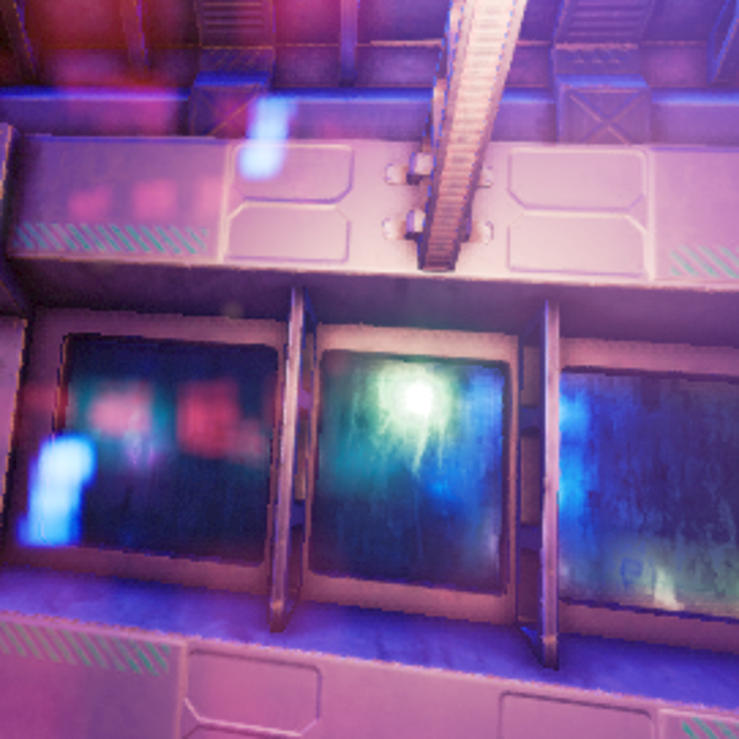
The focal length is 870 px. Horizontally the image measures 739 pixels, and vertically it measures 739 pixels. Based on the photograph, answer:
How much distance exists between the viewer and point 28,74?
180 inches

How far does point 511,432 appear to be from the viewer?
15.1 feet

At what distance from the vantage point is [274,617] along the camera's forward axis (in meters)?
4.05

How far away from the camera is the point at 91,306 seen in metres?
4.57

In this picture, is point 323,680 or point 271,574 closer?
point 323,680

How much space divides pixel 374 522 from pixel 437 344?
966 millimetres

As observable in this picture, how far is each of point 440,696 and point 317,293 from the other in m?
1.84

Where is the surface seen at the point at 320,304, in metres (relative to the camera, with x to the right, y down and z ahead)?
(-0.27, -0.34, 4.43)

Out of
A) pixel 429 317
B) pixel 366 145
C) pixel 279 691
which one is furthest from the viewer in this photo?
pixel 429 317

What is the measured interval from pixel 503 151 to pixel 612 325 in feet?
3.26

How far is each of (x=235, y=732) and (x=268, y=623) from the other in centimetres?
49

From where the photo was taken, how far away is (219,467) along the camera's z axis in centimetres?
469

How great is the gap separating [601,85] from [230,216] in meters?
1.91

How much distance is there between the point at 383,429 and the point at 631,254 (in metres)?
1.47

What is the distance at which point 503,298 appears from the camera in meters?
4.30

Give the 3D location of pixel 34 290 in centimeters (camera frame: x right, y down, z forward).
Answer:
(-180, -42, 442)

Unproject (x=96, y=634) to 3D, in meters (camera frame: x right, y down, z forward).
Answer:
(-1.24, 1.19, 3.88)

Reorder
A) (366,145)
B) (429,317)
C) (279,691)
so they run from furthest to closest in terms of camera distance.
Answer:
1. (429,317)
2. (366,145)
3. (279,691)

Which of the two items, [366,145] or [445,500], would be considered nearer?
[366,145]

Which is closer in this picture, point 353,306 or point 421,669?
point 421,669

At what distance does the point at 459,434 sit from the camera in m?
4.76

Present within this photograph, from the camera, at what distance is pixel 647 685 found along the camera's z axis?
4.05 m

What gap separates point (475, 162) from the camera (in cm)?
328
